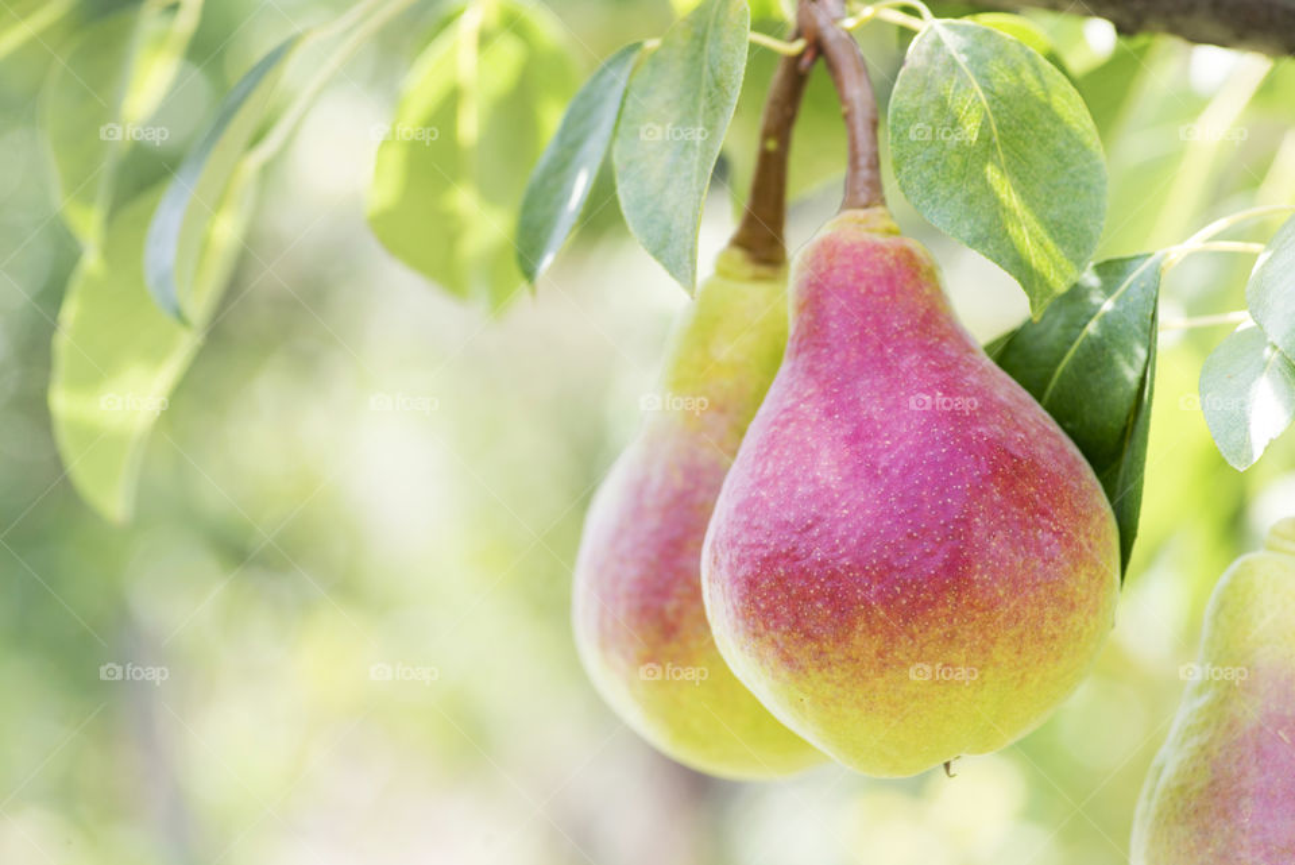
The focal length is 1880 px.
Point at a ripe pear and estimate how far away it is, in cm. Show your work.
Position in the image: (904, 526)
Edge pixels: (851, 211), (944, 761)
Size in the image = √((944 - 851)² + (761 - 211)²) = 558 px
Real size ≈ 8.3 cm
Depth = focal length · real size / size in the image = 1880 · 8.3 / 558 = 28.0 cm
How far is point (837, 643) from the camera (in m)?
0.275
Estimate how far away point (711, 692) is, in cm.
32.8
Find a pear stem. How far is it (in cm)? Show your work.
Position in the image: (772, 168)
Edge pixels: (756, 259), (791, 57)
Size in the image = √((791 - 756)² + (259 - 57)²) = 205 px
Real size ≈ 3.8 cm
Depth = focal length · real size / size in the image = 1880 · 3.8 / 205 = 34.8 cm
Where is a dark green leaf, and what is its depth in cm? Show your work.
Position in the image: (1097, 373)
Edge pixels: (1089, 267), (1127, 564)
Size in the image = √((1127 - 1089)² + (564 - 267)²) = 299 px
Real size ≈ 5.0 cm
Depth = focal length · real size / size in the image = 1880 · 5.0 / 299 = 31.4 cm
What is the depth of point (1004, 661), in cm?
27.4
